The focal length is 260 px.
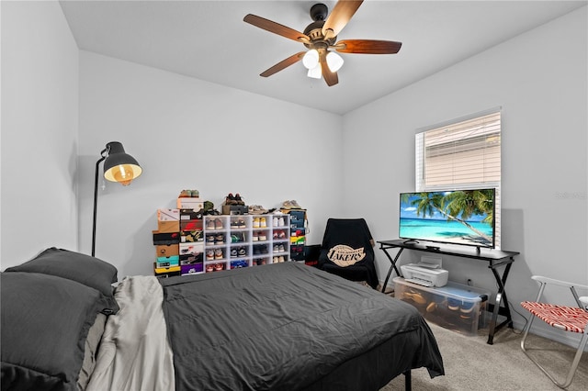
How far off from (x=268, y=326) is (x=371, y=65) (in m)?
2.84

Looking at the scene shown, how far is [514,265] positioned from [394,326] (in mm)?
1935

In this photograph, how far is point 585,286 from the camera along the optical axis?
73.9 inches

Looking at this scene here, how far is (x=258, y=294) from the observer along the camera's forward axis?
174 centimetres

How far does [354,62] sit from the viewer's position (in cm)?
284

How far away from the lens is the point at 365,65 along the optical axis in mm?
2895

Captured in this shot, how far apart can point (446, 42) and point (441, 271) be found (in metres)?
2.30

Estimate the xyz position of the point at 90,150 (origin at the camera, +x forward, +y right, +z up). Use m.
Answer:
(2.67, -2.11, 0.46)

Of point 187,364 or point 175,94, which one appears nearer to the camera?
point 187,364

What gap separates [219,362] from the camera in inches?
40.2

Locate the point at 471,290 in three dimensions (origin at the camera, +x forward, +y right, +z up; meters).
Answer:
(2.64, 1.82, -0.97)

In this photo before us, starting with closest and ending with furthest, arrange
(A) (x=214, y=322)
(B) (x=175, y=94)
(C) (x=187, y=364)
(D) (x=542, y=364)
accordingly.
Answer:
(C) (x=187, y=364) → (A) (x=214, y=322) → (D) (x=542, y=364) → (B) (x=175, y=94)

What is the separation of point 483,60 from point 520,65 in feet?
1.14

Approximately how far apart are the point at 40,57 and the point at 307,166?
10.2ft

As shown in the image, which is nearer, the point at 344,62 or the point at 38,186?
the point at 38,186

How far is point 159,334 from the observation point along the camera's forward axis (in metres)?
1.13

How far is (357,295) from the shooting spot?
168 cm

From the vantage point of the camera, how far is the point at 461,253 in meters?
2.46

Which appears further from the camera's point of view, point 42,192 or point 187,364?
point 42,192

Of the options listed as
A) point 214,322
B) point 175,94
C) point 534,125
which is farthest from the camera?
point 175,94

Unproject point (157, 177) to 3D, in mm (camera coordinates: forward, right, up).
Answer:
(2984, -1581, 208)

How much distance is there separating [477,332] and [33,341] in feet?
10.0

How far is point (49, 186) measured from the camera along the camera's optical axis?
1.80m
